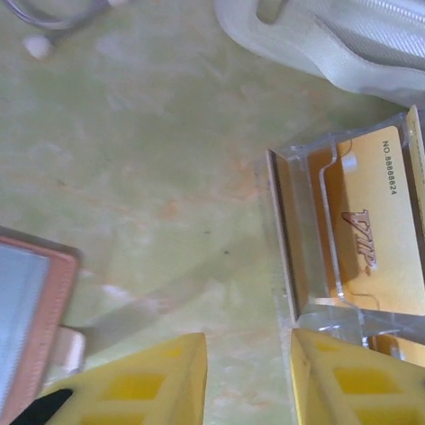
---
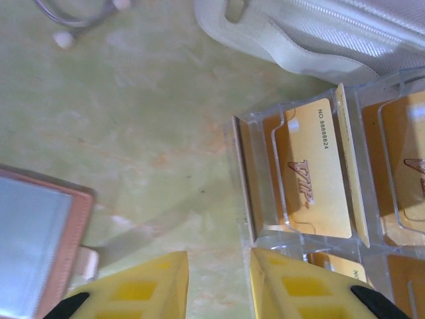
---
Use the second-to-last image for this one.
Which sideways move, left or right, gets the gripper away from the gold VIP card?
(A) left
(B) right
(A)
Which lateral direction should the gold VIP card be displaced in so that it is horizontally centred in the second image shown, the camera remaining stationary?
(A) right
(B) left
(B)
